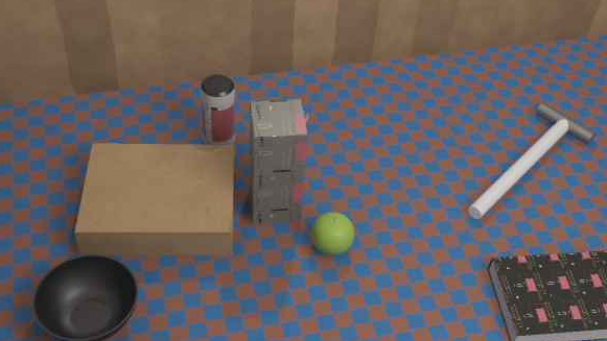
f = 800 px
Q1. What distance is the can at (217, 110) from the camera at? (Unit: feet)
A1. 4.2 ft

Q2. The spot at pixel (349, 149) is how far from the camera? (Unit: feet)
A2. 4.5 ft

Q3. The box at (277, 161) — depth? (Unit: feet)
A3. 3.8 ft

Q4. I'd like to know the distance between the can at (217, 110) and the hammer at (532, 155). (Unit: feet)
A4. 1.8 ft

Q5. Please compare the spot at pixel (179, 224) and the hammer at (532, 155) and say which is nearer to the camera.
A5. The spot at pixel (179, 224)

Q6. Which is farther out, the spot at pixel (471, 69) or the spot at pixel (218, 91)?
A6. The spot at pixel (471, 69)

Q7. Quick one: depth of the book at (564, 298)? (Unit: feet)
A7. 3.8 ft

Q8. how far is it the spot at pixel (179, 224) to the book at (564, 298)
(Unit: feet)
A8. 1.9 ft

